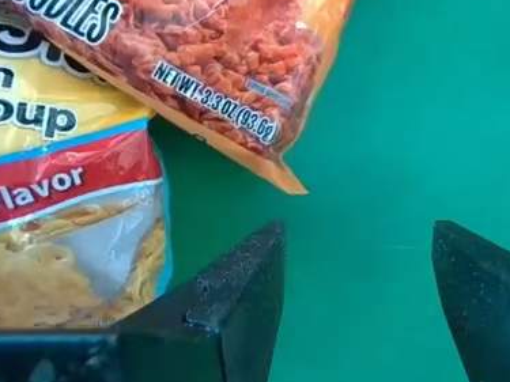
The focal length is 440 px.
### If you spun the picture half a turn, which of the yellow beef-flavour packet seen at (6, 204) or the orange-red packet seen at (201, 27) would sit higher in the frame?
The yellow beef-flavour packet

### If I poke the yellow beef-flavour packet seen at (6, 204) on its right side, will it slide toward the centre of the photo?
No

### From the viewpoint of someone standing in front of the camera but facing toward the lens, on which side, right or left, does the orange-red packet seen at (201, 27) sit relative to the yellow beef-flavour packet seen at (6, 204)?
Left

